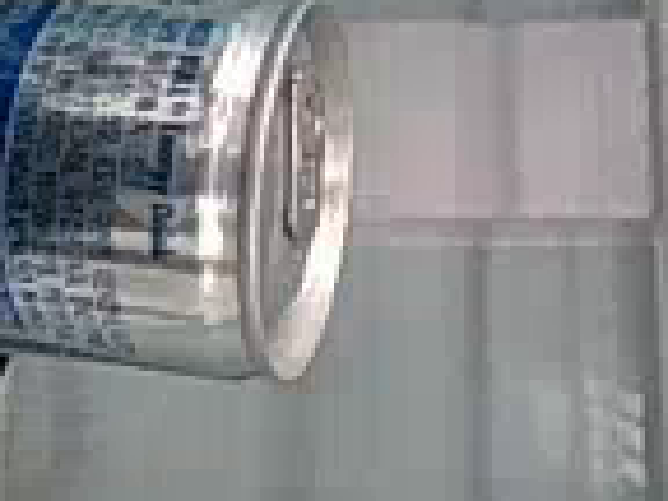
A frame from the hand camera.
**Question:** How far is the can at column 118, row 178 from me, looking through this camera?
**Answer:** Its depth is about 0.118m.

